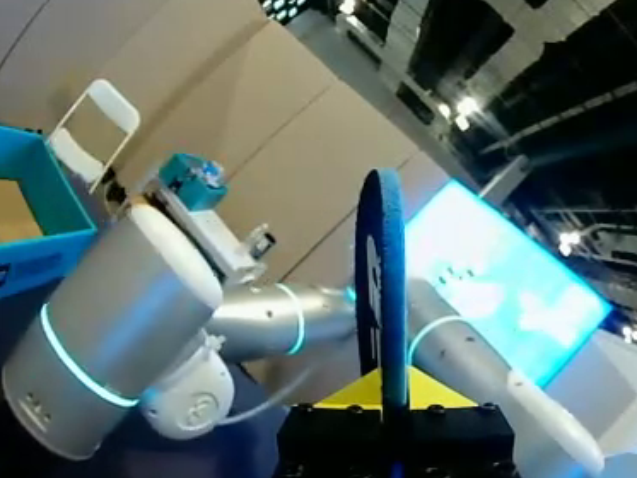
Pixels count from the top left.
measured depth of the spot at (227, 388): 300 mm
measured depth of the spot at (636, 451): 300 mm
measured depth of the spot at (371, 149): 2176 mm
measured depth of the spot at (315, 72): 2319 mm
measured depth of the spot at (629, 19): 2554 mm
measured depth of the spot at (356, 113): 2227 mm
